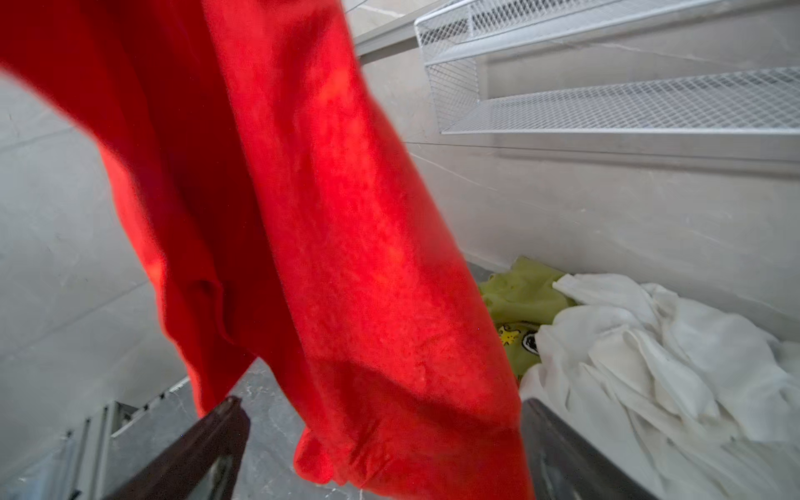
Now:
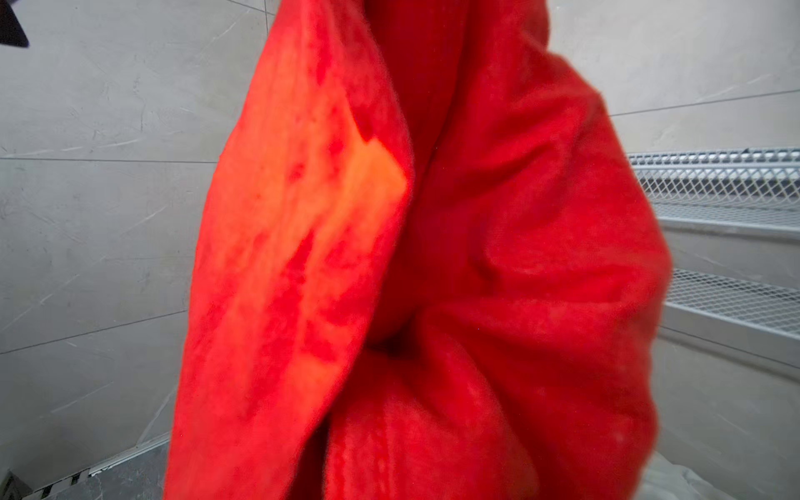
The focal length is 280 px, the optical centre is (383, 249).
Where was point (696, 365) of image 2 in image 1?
[670, 187]
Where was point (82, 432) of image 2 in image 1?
[153, 366]
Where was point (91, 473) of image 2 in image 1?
[171, 390]
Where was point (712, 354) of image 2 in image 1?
[687, 171]
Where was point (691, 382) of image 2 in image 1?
[664, 205]
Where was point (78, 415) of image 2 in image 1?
[143, 356]
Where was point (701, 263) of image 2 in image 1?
[680, 66]
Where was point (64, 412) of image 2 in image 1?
[131, 357]
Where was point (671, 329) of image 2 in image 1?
[646, 155]
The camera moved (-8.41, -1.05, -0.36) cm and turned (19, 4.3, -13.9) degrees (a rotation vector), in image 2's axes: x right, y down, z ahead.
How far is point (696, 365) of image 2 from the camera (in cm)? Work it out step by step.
Same point in image 1: (670, 187)
Lens distortion: small
Without the rotation = (670, 187) rotated by (-19, -4.3, 13.9) degrees = (631, 346)
Shift in x = 631 − 696 = -65 px
Pixels from centre = 631 − 383 = 248 px
Depth = (focal length × move right − pixels from centre × move ahead) / shift = (280 × (-8.41) − 248 × (-0.36)) / (-65) = (-2354.8 − (-89.28)) / (-65) = -2265.52 / (-65) = 34.9 cm
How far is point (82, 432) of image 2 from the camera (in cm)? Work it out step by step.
Same point in image 1: (153, 366)
Lens distortion: small, but non-square pixels can throw off triangulation
Depth ≈ 47.2 cm
